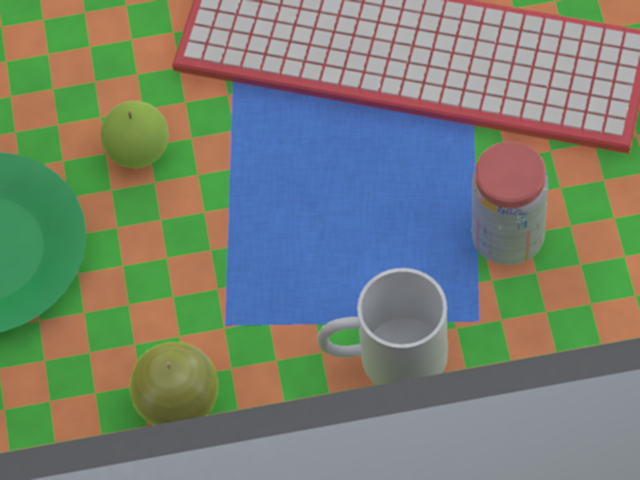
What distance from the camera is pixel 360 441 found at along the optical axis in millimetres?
1357

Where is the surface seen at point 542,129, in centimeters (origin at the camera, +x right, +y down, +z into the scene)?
(20.3, -10.1, 210.5)

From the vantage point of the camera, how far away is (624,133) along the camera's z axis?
209.8 centimetres

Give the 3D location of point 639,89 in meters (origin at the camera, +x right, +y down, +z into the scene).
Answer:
(0.294, -0.139, 2.120)

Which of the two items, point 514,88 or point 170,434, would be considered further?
point 514,88

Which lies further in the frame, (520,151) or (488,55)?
(488,55)

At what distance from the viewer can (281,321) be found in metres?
2.039

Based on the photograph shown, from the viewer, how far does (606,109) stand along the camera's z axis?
6.927 ft

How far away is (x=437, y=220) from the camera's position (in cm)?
208.0

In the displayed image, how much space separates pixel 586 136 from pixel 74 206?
1.542 feet

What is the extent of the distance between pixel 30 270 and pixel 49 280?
0.026m

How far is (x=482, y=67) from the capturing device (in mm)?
2137

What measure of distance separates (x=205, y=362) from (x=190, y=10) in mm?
397

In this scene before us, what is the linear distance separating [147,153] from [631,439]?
0.775m

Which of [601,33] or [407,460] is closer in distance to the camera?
[407,460]

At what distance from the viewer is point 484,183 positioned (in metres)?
1.962

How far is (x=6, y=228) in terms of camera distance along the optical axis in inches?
82.50
